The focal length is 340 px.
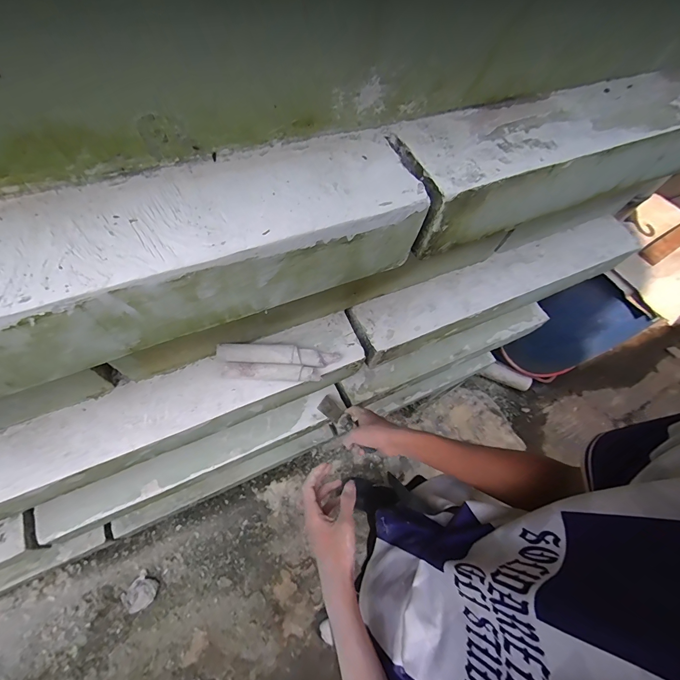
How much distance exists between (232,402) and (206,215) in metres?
0.28

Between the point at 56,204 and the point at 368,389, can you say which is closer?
the point at 56,204

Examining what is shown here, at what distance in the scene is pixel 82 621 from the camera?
1.10 meters

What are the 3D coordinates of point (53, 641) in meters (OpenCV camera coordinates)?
(-0.928, 0.974, 1.079)

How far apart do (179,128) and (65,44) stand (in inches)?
2.36

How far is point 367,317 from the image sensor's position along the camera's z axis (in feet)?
1.72

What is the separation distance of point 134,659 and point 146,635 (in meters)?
0.06

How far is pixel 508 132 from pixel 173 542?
1527 millimetres

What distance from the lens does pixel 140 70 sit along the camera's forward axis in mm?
189

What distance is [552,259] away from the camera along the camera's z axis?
0.62m

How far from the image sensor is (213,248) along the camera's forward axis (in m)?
0.21

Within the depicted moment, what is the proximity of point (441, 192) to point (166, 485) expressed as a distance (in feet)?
2.25

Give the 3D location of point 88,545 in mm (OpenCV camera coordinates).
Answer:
(-613, 499, 812)

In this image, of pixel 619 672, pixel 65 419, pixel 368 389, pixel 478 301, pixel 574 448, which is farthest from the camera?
pixel 574 448

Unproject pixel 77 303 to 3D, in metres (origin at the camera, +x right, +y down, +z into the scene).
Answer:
(-0.149, -0.021, 0.190)

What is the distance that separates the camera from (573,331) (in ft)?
4.07

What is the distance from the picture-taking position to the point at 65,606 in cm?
111.1

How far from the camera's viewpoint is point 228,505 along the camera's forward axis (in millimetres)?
1302

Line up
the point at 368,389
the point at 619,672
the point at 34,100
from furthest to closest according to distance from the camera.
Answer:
the point at 368,389, the point at 619,672, the point at 34,100

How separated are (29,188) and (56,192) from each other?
0.01 meters

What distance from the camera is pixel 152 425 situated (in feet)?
1.38

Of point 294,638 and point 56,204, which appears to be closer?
point 56,204

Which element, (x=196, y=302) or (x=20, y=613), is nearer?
(x=196, y=302)
